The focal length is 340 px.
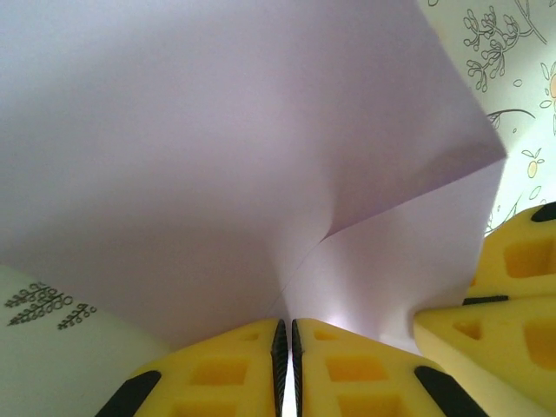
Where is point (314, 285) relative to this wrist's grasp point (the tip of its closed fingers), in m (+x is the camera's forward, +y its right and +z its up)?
(0.004, 0.008, 0.012)

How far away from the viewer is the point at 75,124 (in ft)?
0.210

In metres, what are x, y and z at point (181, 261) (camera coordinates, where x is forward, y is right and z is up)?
(0.078, -0.023, -0.012)

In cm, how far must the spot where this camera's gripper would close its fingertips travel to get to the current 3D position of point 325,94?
6.7

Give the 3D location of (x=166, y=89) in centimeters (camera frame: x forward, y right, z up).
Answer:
(7.2, -2.5, 2.6)

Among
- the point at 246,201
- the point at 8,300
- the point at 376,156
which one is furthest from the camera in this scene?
the point at 376,156

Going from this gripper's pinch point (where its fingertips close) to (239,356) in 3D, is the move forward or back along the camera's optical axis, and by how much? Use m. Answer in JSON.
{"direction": "back", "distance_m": 0.024}

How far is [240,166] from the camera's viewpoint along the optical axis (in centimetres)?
8.2

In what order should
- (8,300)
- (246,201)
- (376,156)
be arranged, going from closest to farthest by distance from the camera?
(8,300) → (246,201) → (376,156)

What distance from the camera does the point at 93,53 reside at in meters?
0.064

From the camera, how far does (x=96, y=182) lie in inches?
2.63

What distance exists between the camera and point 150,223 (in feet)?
0.240

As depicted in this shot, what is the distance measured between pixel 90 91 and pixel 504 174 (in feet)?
0.517

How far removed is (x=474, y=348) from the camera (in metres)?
0.067

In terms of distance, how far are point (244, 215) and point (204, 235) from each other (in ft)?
0.036

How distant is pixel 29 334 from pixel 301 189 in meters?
0.068

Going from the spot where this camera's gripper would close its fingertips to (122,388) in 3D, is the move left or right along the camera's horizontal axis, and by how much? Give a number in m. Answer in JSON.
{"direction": "left", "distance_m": 0.029}

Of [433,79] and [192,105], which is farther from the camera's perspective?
[433,79]

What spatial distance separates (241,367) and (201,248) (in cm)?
2.7

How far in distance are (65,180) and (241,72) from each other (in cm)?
4.5

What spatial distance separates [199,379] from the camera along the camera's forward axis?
0.065 metres

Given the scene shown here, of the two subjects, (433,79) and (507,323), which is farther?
(433,79)

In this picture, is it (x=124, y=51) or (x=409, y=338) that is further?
(x=409, y=338)

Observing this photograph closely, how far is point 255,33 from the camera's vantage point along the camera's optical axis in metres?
0.082

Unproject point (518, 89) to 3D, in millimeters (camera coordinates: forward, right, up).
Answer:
(144, 102, 51)

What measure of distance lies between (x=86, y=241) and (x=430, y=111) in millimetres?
114

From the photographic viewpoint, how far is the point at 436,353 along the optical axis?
0.078m
